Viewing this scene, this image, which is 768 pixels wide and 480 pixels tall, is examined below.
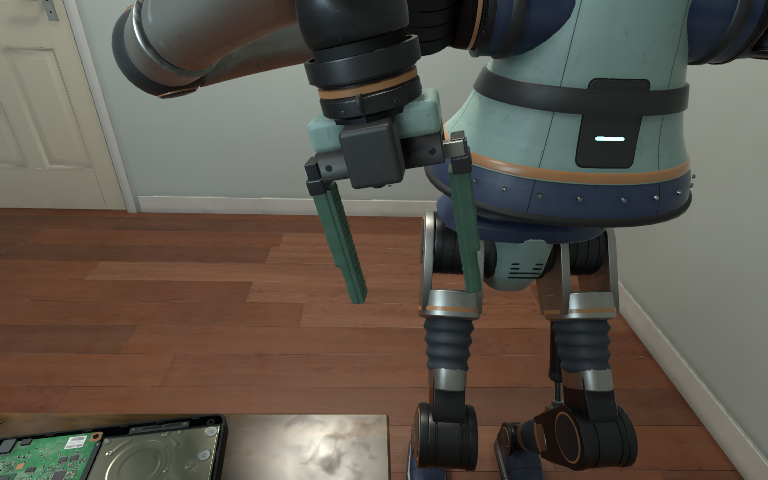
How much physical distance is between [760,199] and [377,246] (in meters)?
1.436

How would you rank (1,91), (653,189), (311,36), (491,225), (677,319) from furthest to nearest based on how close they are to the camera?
(1,91) > (677,319) > (491,225) > (653,189) > (311,36)

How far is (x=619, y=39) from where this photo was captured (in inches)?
18.86

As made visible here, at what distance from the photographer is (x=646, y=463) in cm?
120.4

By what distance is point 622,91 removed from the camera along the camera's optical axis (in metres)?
0.501

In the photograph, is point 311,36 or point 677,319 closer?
point 311,36

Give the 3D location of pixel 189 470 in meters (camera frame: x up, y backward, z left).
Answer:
(-0.195, -0.366, 0.164)

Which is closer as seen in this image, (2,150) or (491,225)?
(491,225)

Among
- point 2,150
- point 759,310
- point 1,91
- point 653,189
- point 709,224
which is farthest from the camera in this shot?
point 2,150

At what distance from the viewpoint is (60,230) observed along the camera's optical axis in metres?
2.177

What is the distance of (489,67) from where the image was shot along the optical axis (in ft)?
1.954

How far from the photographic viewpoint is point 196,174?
7.450 feet

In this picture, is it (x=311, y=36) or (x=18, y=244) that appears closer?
(x=311, y=36)

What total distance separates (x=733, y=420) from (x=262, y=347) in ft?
4.762

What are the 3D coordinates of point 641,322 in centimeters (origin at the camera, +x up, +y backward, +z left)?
(-30.8, -162.0, -96.2)

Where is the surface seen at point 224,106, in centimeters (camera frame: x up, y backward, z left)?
(64.5, -209.5, 77.1)

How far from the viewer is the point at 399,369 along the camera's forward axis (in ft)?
4.815

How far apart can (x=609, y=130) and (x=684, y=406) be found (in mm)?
1277

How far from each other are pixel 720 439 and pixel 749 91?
38.81 inches

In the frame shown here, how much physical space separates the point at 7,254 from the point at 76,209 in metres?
0.457

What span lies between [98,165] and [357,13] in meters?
2.500

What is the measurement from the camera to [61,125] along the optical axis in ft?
6.987

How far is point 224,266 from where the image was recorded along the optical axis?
1.953 m
